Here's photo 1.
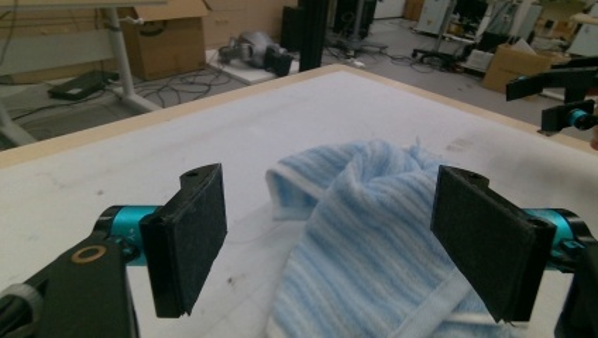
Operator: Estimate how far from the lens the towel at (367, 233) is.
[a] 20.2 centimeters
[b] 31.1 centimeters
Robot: a
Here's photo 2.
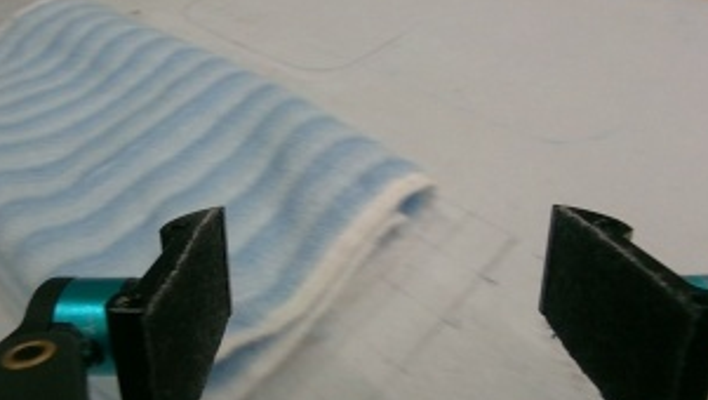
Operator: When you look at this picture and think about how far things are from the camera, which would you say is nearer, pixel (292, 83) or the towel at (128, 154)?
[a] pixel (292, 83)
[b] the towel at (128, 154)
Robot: b
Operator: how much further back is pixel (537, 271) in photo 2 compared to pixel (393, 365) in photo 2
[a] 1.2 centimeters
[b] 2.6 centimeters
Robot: b
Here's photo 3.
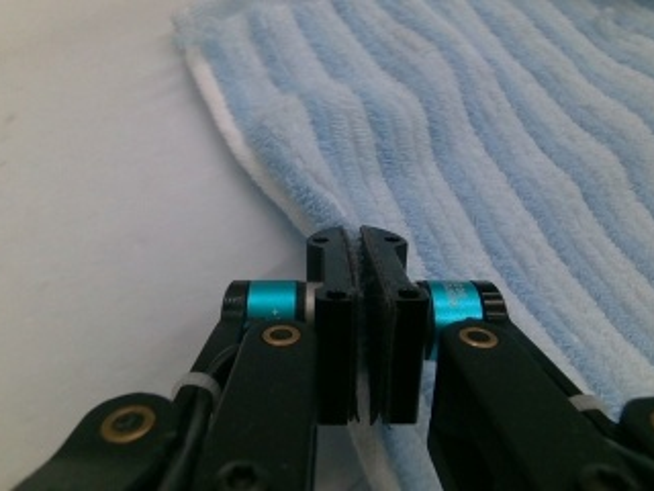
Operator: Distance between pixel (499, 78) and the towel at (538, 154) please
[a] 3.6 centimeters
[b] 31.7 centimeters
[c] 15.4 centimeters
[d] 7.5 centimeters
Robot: a
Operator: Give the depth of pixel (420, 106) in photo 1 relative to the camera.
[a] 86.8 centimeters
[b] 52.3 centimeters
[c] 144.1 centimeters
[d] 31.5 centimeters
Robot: b
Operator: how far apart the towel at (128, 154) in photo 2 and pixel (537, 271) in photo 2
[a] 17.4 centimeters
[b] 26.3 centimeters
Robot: a
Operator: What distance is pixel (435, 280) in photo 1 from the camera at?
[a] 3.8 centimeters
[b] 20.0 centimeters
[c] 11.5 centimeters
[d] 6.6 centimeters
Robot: b
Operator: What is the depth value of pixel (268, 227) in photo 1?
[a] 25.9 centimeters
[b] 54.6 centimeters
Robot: a
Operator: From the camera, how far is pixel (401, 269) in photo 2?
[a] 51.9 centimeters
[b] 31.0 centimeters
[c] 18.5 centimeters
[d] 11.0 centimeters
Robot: c
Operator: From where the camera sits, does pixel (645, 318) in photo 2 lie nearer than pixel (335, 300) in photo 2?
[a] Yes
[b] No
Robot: a
